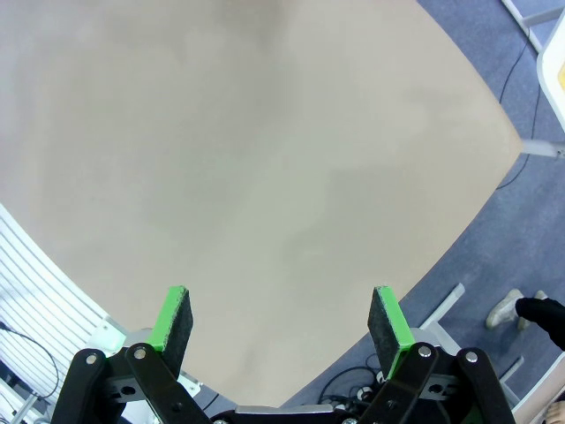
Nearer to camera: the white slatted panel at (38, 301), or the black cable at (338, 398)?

Closer: the white slatted panel

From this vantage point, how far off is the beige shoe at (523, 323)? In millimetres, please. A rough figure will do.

1538 millimeters, roughly.

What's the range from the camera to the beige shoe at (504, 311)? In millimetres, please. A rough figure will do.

Roughly 1446 millimeters from the viewpoint.

